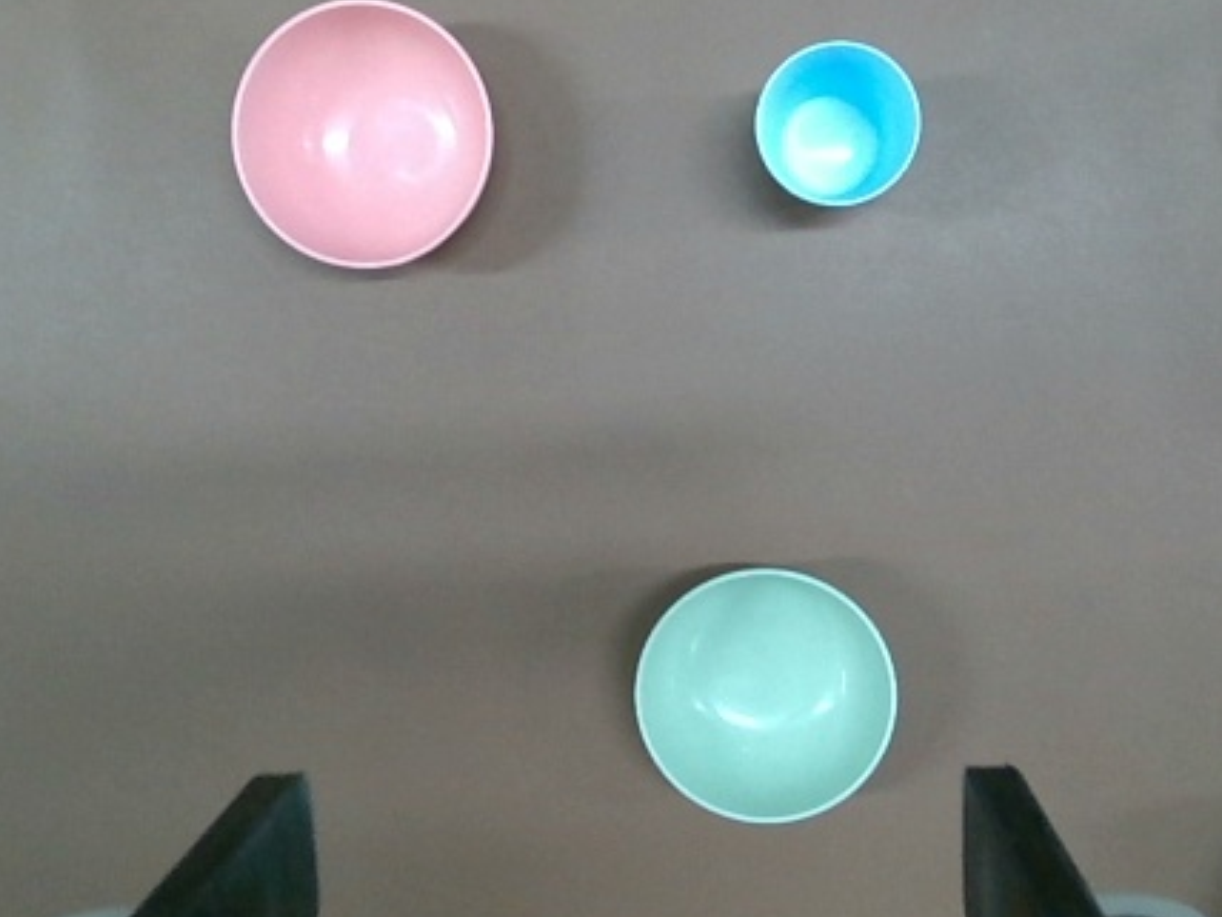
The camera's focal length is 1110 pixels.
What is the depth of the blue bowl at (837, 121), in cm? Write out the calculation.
Physical span ≈ 8.2 cm
Edge pixels: (755, 122), (920, 122)
Apparent span = 920 - 755 = 165 px
Depth = focal length × physical span / apparent span = 1110 × 8.2 / 165 = 55.2 cm
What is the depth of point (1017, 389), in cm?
59.8
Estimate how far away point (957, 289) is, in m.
0.60
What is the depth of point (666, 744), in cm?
59.0
